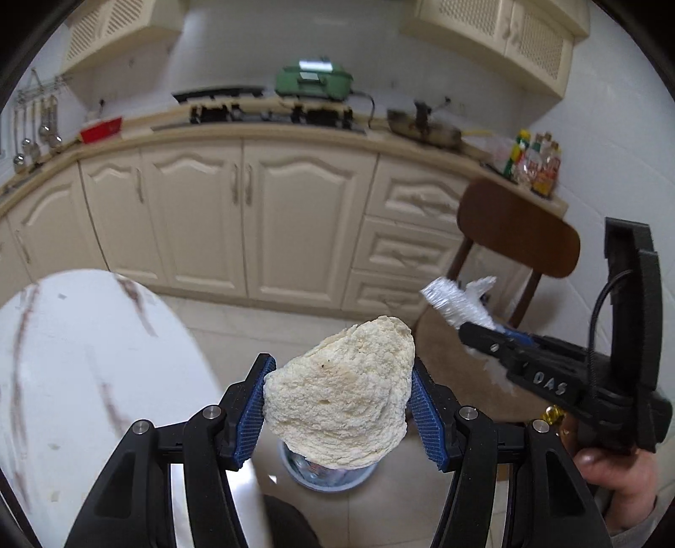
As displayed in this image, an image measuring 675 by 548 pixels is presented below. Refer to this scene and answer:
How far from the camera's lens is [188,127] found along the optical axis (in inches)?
25.28

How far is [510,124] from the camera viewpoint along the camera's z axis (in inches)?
41.28

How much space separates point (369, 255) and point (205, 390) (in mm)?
909

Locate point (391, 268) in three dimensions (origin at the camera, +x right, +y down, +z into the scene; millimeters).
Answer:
(204, -128, 1080)

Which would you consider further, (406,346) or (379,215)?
(379,215)

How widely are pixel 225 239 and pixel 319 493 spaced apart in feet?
3.132

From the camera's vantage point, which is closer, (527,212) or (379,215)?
(527,212)

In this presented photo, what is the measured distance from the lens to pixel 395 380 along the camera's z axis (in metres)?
0.107

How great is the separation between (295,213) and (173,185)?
1.562ft

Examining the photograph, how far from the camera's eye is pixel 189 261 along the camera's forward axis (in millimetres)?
1012

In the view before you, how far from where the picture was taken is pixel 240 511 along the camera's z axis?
0.125 metres

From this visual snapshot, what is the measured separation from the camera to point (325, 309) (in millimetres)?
1229

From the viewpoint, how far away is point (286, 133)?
2.282ft

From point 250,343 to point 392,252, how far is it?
0.669m

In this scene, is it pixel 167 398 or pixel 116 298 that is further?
pixel 116 298

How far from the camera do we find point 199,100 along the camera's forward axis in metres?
0.663

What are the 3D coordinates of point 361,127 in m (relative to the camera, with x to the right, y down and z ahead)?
(0.074, -0.642, 0.854)
